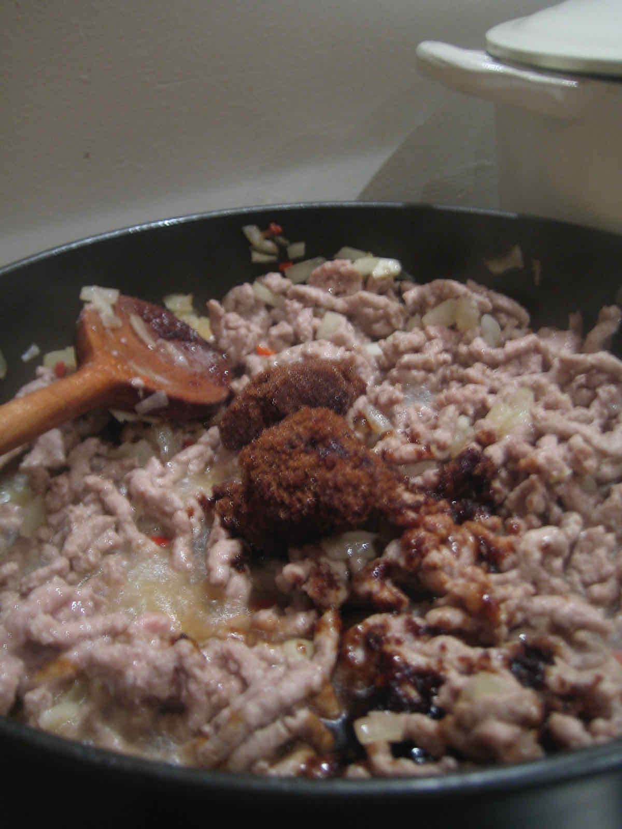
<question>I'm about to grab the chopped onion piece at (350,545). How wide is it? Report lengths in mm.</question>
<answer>9</answer>
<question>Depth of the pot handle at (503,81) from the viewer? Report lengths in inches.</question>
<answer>13.8</answer>
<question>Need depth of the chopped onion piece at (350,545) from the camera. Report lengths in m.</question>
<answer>0.308</answer>
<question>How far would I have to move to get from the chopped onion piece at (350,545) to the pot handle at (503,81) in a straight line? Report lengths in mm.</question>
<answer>189</answer>
